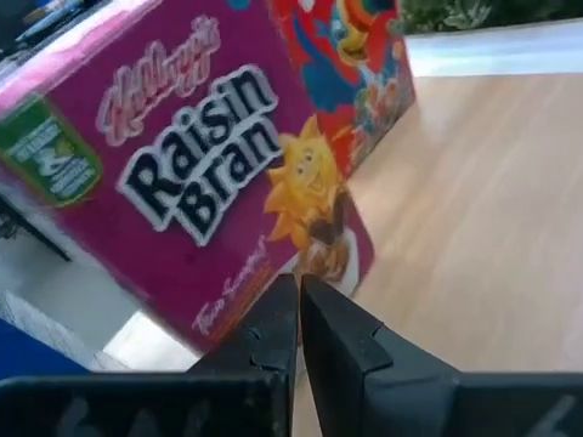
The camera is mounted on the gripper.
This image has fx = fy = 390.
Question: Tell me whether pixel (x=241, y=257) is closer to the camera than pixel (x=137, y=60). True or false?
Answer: False.

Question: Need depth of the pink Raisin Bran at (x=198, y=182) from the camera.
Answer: Approx. 9.3 centimeters.

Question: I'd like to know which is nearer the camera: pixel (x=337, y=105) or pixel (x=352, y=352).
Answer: Pixel (x=352, y=352).

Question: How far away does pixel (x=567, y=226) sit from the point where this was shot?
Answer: Approx. 14.2 centimeters.

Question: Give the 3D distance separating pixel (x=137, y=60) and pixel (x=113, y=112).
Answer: Approx. 1.2 centimeters.

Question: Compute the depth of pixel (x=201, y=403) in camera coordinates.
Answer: Approx. 3.5 centimeters.

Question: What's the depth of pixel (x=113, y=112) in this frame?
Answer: Approx. 7.6 centimeters.

